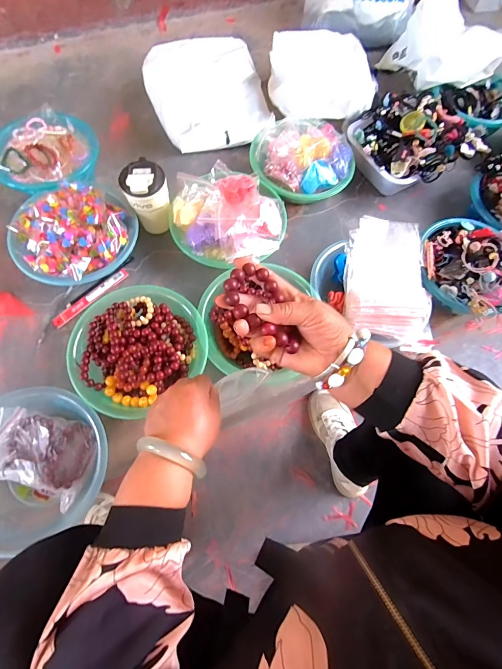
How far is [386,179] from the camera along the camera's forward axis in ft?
2.534

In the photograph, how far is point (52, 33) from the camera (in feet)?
3.170

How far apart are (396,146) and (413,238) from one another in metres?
0.236

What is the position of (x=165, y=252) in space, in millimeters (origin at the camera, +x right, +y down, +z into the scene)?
(-188, -179, 720)

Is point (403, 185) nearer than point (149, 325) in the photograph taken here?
No

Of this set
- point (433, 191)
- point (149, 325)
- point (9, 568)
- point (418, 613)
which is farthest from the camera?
point (433, 191)

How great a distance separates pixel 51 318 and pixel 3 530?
37.0 cm

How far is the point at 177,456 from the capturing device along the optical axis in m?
0.318

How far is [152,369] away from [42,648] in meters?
0.369

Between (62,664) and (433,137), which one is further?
(433,137)

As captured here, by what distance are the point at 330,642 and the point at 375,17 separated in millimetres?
1384

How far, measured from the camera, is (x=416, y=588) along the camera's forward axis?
0.689ft

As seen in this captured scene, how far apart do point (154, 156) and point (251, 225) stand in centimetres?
36.3

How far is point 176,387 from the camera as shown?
354 mm

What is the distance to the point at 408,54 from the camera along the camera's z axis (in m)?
0.940

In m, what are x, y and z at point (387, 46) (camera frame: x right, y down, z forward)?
(0.424, -0.892, 1.021)

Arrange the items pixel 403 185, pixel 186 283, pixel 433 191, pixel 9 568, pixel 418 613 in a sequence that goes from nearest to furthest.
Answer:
pixel 418 613
pixel 9 568
pixel 186 283
pixel 403 185
pixel 433 191

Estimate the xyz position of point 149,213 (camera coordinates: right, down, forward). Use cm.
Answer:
(-20.5, -24.5, 66.9)

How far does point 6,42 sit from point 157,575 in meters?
1.356

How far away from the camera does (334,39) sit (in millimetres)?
847

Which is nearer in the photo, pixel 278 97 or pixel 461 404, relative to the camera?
pixel 461 404

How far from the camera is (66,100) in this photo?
89.4 cm

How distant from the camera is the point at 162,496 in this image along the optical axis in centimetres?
29.8
